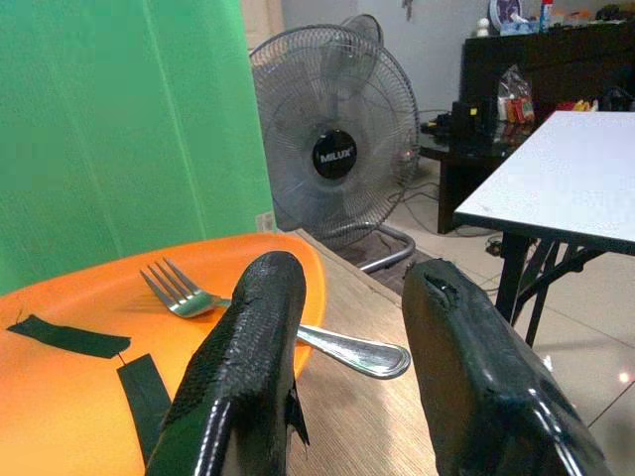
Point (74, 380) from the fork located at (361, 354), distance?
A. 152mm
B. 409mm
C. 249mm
A
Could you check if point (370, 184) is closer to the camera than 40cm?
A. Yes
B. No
B
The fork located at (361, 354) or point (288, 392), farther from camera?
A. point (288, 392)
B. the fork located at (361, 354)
B
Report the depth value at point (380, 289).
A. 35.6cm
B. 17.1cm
A
